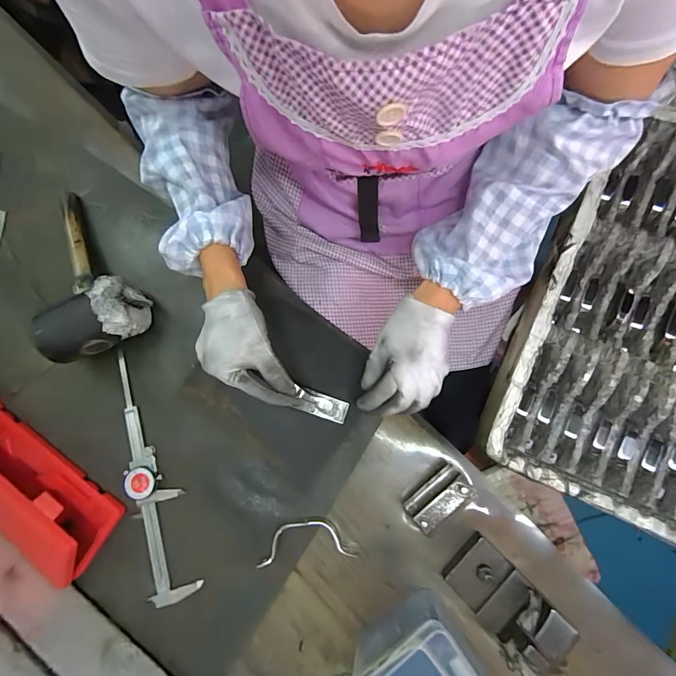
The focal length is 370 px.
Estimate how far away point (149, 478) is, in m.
0.440
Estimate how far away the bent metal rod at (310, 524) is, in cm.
41.8
